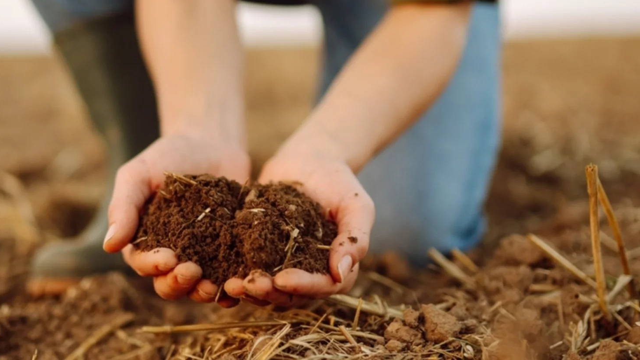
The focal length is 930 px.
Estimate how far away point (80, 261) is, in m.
0.942
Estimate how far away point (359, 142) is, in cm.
80.0
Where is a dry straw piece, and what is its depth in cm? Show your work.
Position in the image: (595, 237)
Endpoints: (590, 165), (608, 318)
Apparent size = √((608 - 590)² + (318 - 165)²) = 154 px
Real size ≈ 11.7 cm
Depth = focal length · real size / apparent size = 930 · 11.7 / 154 = 70.7 cm
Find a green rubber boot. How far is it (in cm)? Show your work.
Position in the image: (118, 128)
Endpoints: (61, 292), (126, 12)
Apparent size = √((126 - 61)² + (292 - 12)²) = 287 px
Real size ≈ 32.0 cm
Depth = focal length · real size / apparent size = 930 · 32.0 / 287 = 103.7 cm
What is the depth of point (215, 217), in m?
0.713
